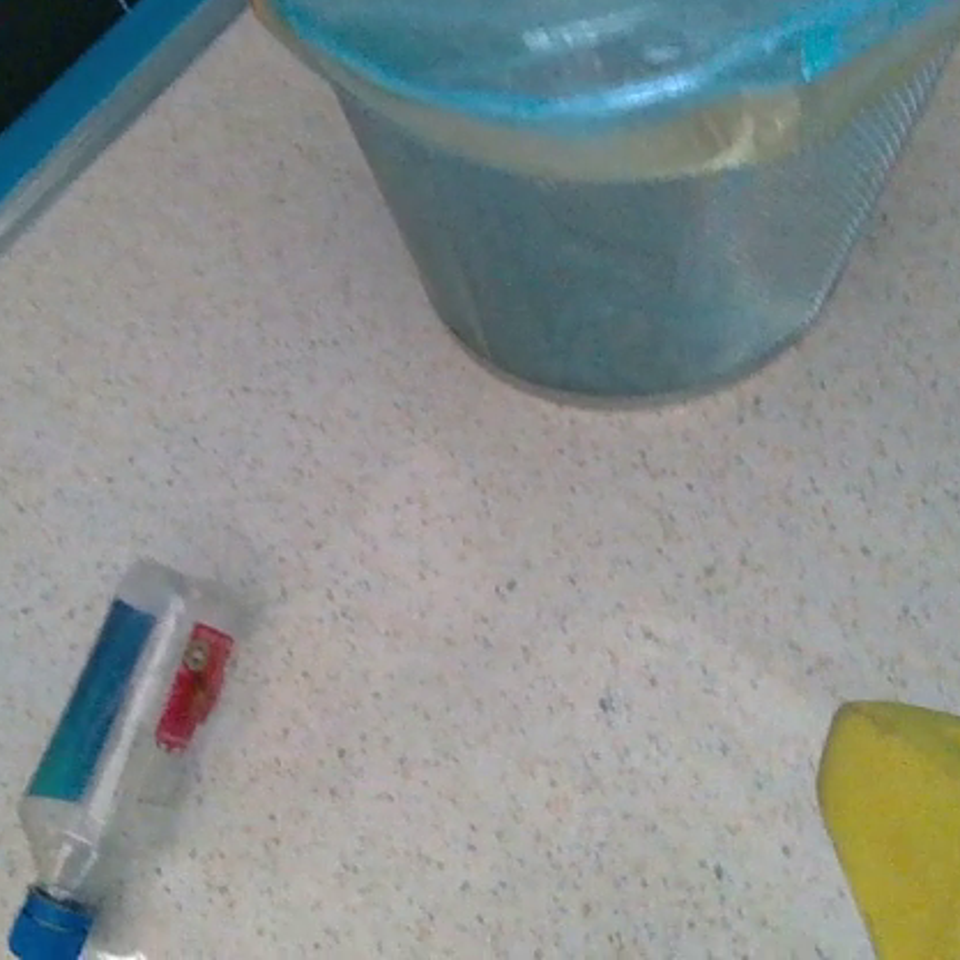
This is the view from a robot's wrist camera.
Projected onto the approach axis, the distance from the fingertips to the blue-capped bottle at (107, 749) comes to 20.0 cm.
With the gripper as reference, the blue-capped bottle at (107, 749) sits to the left.
